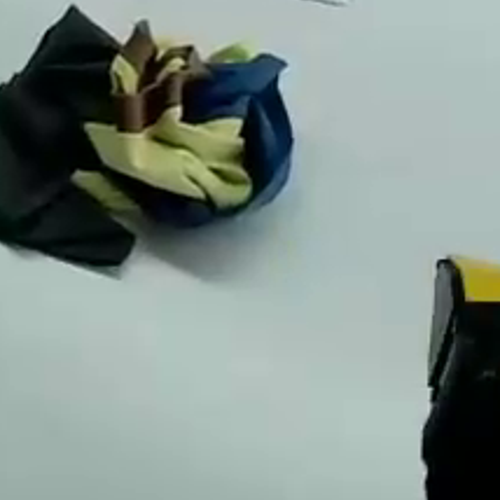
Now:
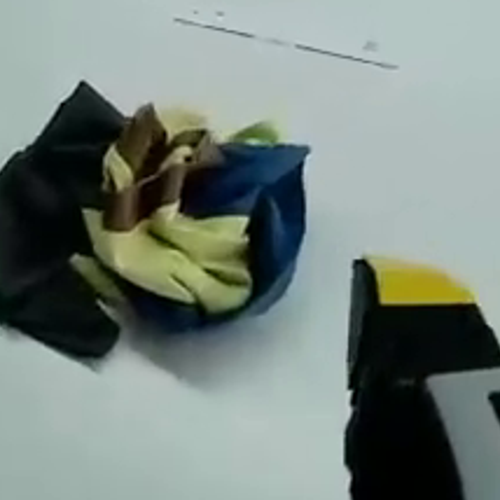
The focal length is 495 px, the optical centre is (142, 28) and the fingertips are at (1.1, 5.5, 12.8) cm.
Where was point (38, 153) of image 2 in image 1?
[32, 75]
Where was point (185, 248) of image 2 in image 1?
[192, 148]
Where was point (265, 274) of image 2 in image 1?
[262, 173]
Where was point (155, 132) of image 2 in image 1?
[150, 46]
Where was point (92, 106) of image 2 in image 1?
[81, 28]
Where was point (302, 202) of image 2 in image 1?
[284, 111]
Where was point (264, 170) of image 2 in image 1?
[246, 81]
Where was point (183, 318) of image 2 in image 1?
[195, 214]
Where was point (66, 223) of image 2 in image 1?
[68, 140]
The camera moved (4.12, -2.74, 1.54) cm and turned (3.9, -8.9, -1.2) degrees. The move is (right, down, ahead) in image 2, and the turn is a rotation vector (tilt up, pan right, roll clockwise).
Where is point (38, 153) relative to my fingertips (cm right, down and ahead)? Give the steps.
Match in image 1: (32, 75)
Lens distortion: small
With the camera's turn undone = (32, 75) rotated by (-3.9, 8.9, 1.2) degrees = (109, 106)
Shift in x = 109 − 38 = 71 px
Pixels from centre = 109 − 142 = -33 px
Depth = (focal length × move right − pixels from centre × move ahead) / shift = (495 × 4.12 − (-33) × 1.54) / 71 = (2039.4 − (-50.82)) / 71 = 2090.22 / 71 = 29.4 cm
Right of the camera ≈ -6.4 cm
Down from the camera ≈ 7.7 cm
From the fingertips = (right, down, depth) − fingertips = (-6.4, 7.7, 29.4) − (1.1, 5.5, 12.8) = (-7.5, 2.2, 16.6) cm
Between the fingers? no
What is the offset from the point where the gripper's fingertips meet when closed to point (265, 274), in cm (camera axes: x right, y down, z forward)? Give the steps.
Match in image 1: (262, 173)
Lens distortion: too large to triangulate
Depth ≈ 22.8 cm
Right of the camera ≈ 6.3 cm
Down from the camera ≈ 12.7 cm
From the fingertips = (right, down, depth) − fingertips = (6.3, 12.7, 22.8) − (1.1, 5.5, 12.8) = (5.2, 7.2, 10.0) cm
Between the fingers? no
